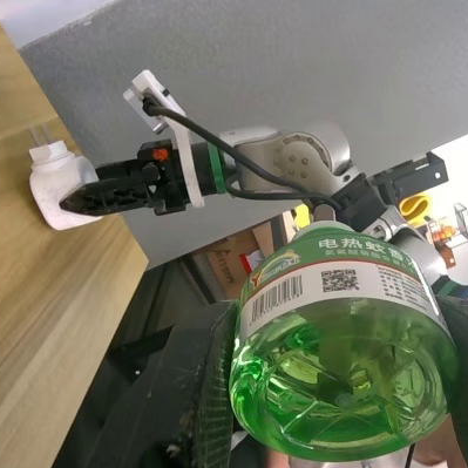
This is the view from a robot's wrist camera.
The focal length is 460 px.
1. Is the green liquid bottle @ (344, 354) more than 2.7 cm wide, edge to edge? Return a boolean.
True
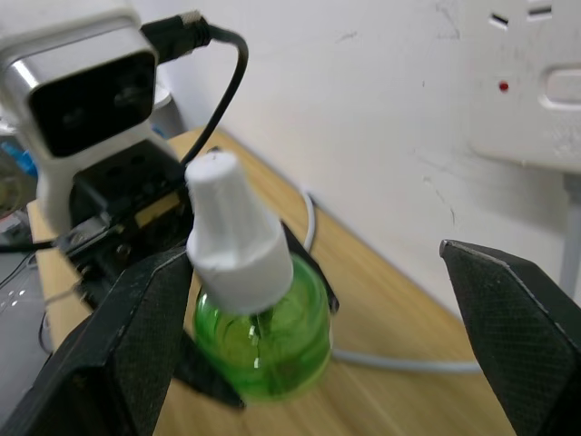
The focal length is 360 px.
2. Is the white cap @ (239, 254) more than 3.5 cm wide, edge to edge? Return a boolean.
False
